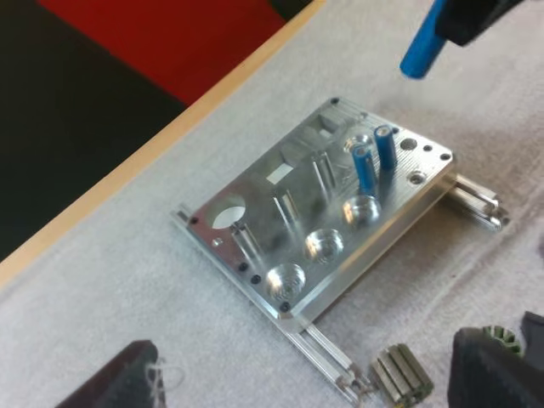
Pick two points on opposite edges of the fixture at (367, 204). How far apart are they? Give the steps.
Real size ≈ 25.1 cm
Endpoints: (261, 310), (432, 140)
Size in pixels = √((432 − 261)² + (310 − 140)²) = 241 px
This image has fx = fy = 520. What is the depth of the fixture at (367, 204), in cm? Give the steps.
Depth = focal length × real size / size in pixels = 520 × 25.1 / 241 = 54.2 cm
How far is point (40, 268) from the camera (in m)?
0.685
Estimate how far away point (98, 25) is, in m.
0.960
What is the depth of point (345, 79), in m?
0.732
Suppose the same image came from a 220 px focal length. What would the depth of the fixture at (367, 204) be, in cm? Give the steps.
Depth = focal length × real size / size in pixels = 220 × 25.1 / 241 = 22.9 cm
